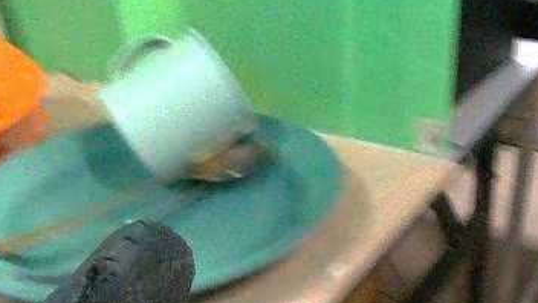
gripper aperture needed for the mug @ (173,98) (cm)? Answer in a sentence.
The real width of the mug @ (173,98) is roughly 7.5 cm.
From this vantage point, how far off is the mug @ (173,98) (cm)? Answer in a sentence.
The distance between the lens and the mug @ (173,98) is 37.5 cm.
